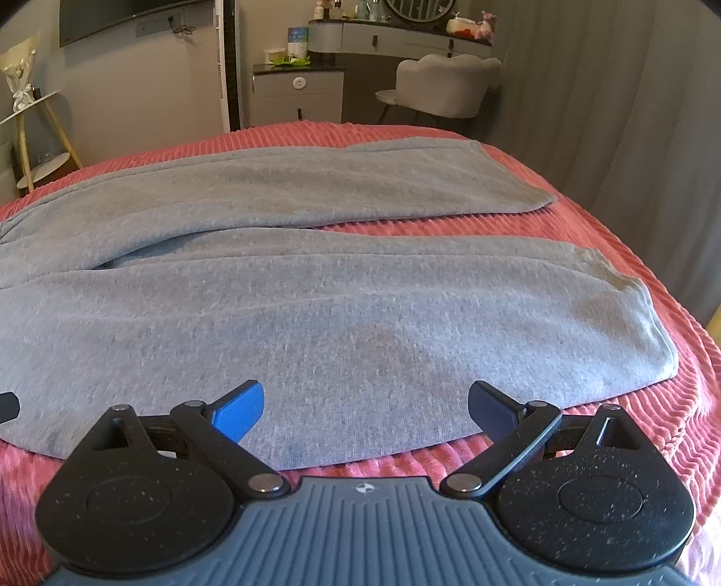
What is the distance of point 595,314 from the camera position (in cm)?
30.8

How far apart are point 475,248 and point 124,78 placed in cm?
202.7

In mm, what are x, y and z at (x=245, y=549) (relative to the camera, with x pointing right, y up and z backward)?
(-19, -38, -40)

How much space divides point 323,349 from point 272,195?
0.249m

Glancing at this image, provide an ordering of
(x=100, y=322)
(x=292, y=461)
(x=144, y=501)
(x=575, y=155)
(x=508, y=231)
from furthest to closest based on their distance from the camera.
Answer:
(x=575, y=155), (x=508, y=231), (x=100, y=322), (x=292, y=461), (x=144, y=501)

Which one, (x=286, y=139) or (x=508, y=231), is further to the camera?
(x=286, y=139)

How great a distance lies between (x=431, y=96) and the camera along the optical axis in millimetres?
1225

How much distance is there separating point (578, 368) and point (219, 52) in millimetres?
1710

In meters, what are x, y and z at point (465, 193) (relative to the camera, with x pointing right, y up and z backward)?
(0.146, 0.163, -0.457)

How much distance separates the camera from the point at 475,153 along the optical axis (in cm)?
55.8

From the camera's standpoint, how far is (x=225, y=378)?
0.787ft

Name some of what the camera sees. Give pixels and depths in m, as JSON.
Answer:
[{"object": "grey cabinet", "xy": [297, 94], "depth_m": 1.248}, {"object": "pale chair", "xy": [442, 83], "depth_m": 1.157}]

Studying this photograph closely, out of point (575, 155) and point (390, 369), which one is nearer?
point (390, 369)

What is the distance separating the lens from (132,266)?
0.286 meters

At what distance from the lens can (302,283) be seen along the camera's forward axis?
306mm

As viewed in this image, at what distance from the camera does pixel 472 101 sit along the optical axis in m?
1.259

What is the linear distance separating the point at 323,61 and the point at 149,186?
50.79 inches

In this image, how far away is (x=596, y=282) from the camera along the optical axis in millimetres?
334
